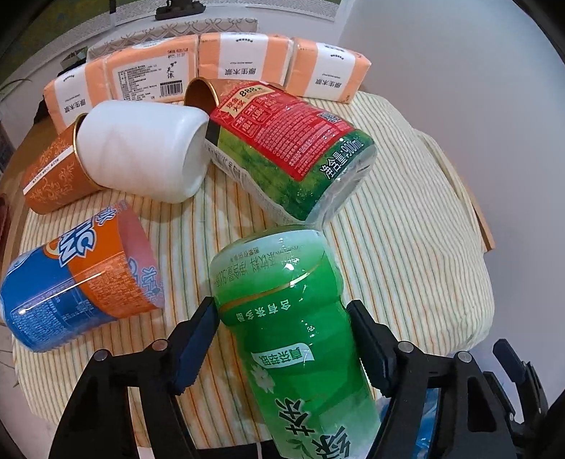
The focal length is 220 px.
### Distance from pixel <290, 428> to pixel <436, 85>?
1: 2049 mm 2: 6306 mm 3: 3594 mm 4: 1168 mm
4

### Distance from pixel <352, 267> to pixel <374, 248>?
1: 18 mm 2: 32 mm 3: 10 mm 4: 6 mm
2

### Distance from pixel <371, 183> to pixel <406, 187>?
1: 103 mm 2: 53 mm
2

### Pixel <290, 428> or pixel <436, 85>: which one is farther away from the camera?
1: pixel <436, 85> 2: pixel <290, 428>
1

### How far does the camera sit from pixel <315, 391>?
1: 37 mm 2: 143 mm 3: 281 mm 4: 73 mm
4

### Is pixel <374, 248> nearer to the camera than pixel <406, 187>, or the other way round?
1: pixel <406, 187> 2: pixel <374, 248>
2

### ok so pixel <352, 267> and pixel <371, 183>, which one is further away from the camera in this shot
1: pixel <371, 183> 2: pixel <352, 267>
1

